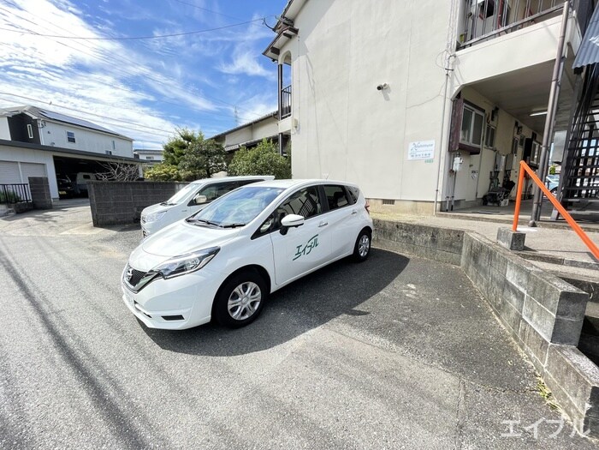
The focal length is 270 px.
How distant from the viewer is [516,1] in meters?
7.50

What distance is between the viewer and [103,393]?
82.0 inches

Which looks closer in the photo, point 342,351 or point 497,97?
point 342,351

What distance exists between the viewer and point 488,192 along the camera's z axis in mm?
9086

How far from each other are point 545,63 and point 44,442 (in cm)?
893

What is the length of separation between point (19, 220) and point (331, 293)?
40.0 feet

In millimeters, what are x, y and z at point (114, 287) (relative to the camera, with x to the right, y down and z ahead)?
(-2787, 940, 4047)

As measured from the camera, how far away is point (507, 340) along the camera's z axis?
266 centimetres

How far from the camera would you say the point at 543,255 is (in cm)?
334

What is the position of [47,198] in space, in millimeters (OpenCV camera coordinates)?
(-11594, -1220, 12375)

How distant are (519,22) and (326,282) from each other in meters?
6.70

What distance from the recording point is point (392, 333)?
281 cm

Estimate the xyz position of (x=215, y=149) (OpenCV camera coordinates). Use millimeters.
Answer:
(-4644, -4149, 14820)

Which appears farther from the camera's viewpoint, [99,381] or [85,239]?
[85,239]

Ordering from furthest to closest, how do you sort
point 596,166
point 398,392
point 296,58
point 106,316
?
1. point 296,58
2. point 596,166
3. point 106,316
4. point 398,392

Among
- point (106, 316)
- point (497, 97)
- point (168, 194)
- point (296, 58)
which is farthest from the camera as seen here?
point (296, 58)

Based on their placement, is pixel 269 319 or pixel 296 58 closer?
pixel 269 319

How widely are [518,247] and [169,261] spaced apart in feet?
13.9

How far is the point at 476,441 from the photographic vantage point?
1.67 m

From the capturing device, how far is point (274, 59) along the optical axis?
44.1 ft

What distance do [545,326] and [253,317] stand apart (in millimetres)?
2653

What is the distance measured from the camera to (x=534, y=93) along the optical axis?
755 cm

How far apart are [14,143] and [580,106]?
22.7 metres
